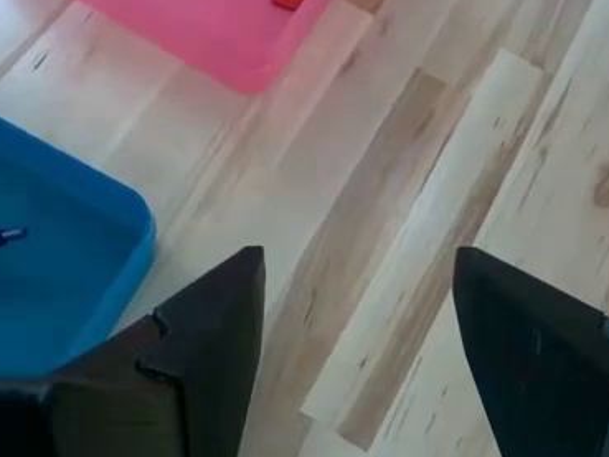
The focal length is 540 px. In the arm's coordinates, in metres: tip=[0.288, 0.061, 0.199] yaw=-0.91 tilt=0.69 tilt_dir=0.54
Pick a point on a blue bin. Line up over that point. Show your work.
Blue bin: at (43, 292)
Spot straight below the gripper: (305, 337)
Error right in the picture ~ -0.150 m
Error up in the picture ~ 0.024 m
Picture right, in the arm's axes = (cos(yaw), sin(yaw)) = (cos(-0.91), sin(-0.91)) = (0.614, -0.790)
Picture up, in the arm's axes = (-sin(yaw), cos(yaw)) = (0.790, 0.614)
Move = error right * picture right + error up * picture up = -0.150 * (0.614, -0.790) + 0.024 * (0.790, 0.614) = (-0.073, 0.133) m
New position = tip + move = (0.288, 0.061) + (-0.073, 0.133) = (0.215, 0.194) m
Distance to move = sqrt((-0.073)**2 + 0.133**2) = 0.152 m
Lined up to begin with (within 0.02 m)? 0.152 >= 0.02, so no
